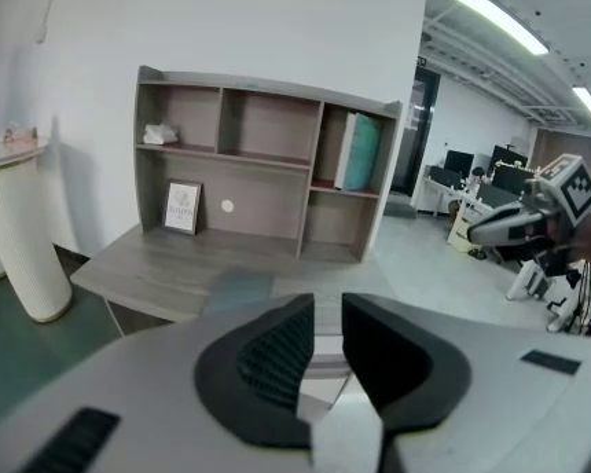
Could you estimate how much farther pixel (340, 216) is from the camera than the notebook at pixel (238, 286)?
0.232 m.
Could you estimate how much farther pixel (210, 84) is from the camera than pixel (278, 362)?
0.417 m.
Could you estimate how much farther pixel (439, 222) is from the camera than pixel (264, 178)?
2.553 m.
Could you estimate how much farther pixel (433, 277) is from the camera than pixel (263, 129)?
1.225 m.
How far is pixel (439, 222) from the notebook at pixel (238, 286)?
3.943 m.
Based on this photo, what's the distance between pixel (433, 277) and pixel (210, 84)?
2.390 m.
